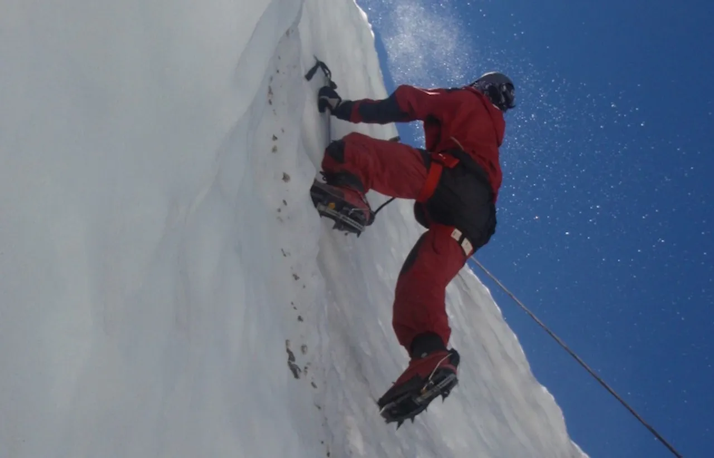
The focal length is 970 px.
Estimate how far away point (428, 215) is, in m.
4.69
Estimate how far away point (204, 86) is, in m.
3.22
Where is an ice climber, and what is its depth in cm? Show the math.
Position in the image: (439, 209)
Opposite edges: (410, 417), (425, 89)
Apparent span = √((425 − 410)² + (417 − 89)²) = 328 px
Real span ≈ 155.7 cm
Distance from the camera = focal length × real span ÷ apparent span = 970 × 155.7 ÷ 328 = 460.5 cm
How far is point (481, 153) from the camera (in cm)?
473.4
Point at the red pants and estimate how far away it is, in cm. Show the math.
Position in the image: (427, 251)
Opposite edges: (369, 137), (446, 342)
Apparent span = √((446 − 369)² + (342 − 137)²) = 219 px
Real span ≈ 102.4 cm
Distance from the camera = focal length × real span ÷ apparent span = 970 × 102.4 ÷ 219 = 453.6 cm
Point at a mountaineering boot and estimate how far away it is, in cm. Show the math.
Position in the image: (420, 380)
Opposite edges: (387, 422), (445, 347)
Apparent span = √((445 − 387)² + (422 − 347)²) = 95 px
Real span ≈ 39.0 cm
Distance from the camera = focal length × real span ÷ apparent span = 970 × 39.0 ÷ 95 = 398.2 cm
